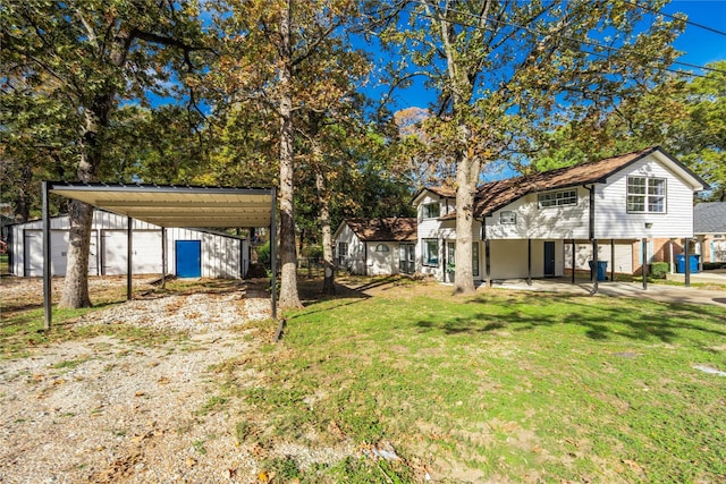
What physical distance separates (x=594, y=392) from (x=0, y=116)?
43.2 feet

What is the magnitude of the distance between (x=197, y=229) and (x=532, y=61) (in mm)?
17658

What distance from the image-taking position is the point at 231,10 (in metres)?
10.1

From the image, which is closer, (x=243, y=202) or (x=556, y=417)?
(x=556, y=417)

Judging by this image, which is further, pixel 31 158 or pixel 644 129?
pixel 644 129

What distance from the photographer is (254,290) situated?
13.8 metres

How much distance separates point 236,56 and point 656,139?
16079 mm

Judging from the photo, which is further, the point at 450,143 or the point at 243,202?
the point at 450,143

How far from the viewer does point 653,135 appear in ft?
40.5

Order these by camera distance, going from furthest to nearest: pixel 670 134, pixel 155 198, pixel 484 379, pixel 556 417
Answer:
1. pixel 670 134
2. pixel 155 198
3. pixel 484 379
4. pixel 556 417

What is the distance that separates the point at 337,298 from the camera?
39.6 feet

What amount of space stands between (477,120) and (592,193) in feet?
18.4

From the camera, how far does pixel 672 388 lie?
14.1ft

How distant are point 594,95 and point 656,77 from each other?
1766 millimetres

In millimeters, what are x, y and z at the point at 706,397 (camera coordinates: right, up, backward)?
(4329, -1961, -4031)

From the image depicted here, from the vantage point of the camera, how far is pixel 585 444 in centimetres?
311

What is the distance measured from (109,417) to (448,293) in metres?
12.0

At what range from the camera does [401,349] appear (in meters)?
5.91

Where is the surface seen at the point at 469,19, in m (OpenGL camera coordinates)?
(4.22, 8.86, -12.73)

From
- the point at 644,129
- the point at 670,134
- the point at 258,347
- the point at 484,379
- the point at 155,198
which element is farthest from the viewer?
the point at 670,134

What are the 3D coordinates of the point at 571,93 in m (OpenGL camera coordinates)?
(8.06, 5.75, -12.37)

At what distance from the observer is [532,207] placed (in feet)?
48.4

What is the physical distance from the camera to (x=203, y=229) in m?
17.9
